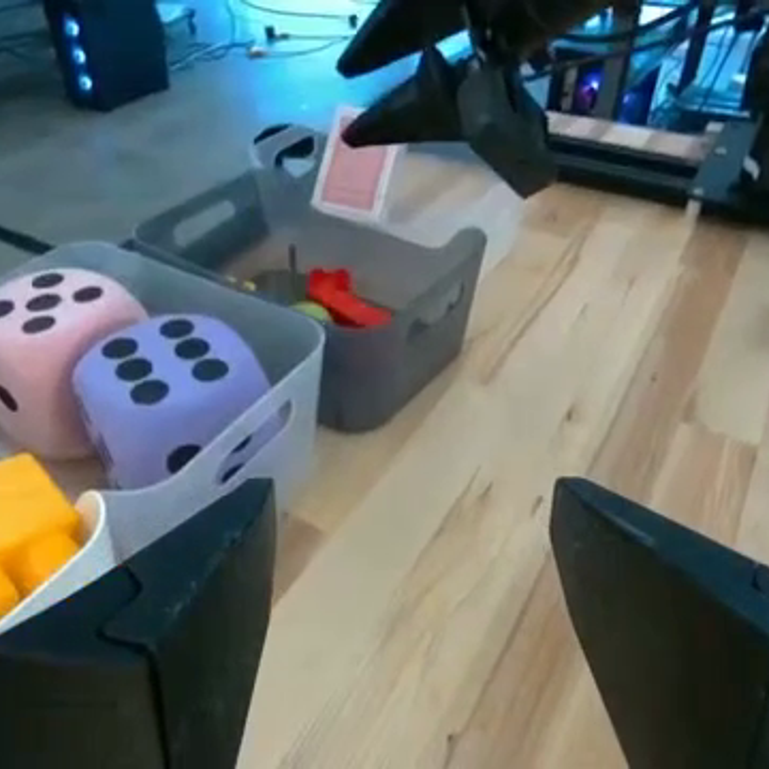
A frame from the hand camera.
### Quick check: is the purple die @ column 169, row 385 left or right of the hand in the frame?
Left.

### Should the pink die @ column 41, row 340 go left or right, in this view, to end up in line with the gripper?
Right.

